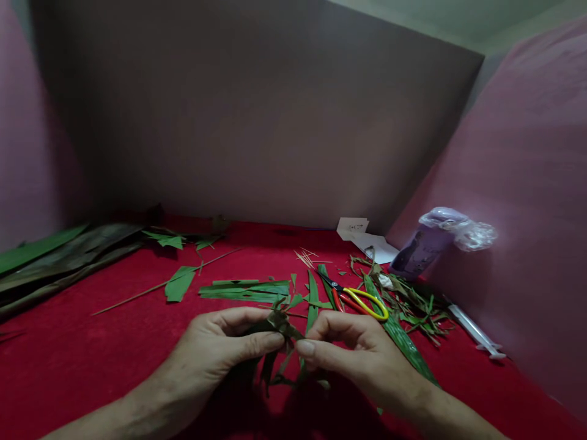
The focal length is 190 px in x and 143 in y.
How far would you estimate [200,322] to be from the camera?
0.590ft

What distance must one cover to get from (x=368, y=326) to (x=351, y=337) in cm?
2.4

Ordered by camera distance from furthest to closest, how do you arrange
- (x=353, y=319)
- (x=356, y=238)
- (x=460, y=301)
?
(x=356, y=238) > (x=460, y=301) > (x=353, y=319)

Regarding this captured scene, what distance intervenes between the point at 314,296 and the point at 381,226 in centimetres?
41.7

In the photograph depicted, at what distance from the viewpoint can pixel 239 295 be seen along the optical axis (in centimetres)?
32.4

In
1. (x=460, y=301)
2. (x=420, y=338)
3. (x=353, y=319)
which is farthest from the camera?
(x=460, y=301)

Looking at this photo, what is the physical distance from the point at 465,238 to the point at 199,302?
0.49m

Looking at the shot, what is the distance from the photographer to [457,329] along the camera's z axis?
31.9 cm

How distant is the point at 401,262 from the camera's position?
0.42m

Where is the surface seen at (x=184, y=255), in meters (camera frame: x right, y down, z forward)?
(-0.224, 0.098, 0.407)

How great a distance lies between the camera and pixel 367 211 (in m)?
0.62

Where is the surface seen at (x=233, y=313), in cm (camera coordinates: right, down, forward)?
(-5.9, 12.3, 19.1)

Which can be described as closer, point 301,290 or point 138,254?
point 301,290

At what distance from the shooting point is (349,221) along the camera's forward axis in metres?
0.64

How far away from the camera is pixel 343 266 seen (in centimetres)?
44.6

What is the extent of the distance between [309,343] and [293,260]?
10.77 inches

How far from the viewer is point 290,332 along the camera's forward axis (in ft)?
0.59

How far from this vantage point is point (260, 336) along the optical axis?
177mm

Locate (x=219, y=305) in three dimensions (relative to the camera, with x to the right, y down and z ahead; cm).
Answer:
(-11.5, 17.8, 30.4)

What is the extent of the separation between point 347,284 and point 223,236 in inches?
12.90

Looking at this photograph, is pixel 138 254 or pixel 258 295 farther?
pixel 138 254

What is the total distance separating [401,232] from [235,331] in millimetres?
542

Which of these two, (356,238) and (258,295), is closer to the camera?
(258,295)
